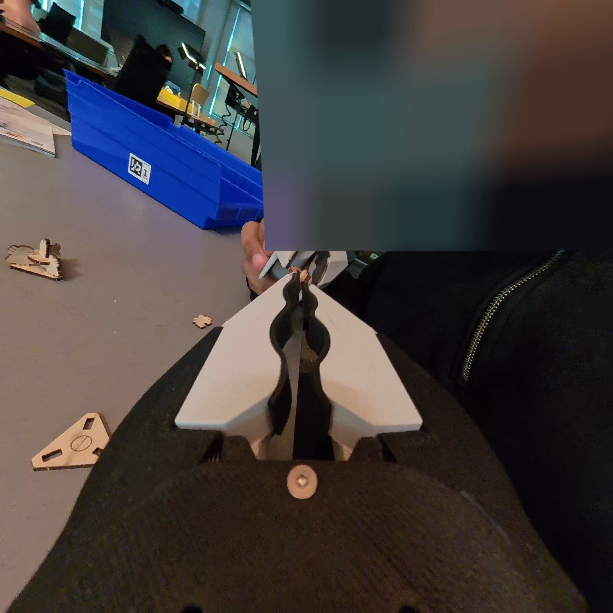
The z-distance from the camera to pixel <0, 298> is 16.4 centimeters.
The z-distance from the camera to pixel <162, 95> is 297.7 centimeters.
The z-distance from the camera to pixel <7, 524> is 9.6 centimeters.
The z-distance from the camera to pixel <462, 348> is 19.2 centimeters.
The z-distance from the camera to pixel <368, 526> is 4.4 centimeters.
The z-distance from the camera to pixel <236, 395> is 7.1 centimeters.
